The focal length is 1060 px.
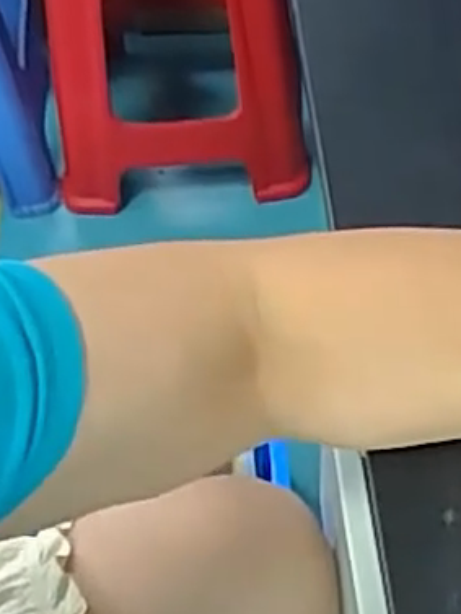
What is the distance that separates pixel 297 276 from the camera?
0.396m

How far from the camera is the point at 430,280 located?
0.393 m

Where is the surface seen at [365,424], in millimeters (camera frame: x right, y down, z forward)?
(51, 44, 397)

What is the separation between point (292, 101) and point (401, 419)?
991 millimetres

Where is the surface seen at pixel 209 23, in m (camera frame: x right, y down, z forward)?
(-0.034, -0.464, 1.715)

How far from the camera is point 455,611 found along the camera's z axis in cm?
37.6

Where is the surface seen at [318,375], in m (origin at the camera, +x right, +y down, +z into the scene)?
(0.033, 0.025, 0.391)

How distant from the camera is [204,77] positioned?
5.447 ft

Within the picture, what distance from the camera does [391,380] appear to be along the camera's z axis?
0.389m

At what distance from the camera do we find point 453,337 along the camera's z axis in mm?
387

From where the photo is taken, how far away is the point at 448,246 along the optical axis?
0.400 m

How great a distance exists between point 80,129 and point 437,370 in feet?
3.587

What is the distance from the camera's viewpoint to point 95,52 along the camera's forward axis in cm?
136.1

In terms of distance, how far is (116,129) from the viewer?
4.600ft

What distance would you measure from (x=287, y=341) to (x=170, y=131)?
102.8 cm
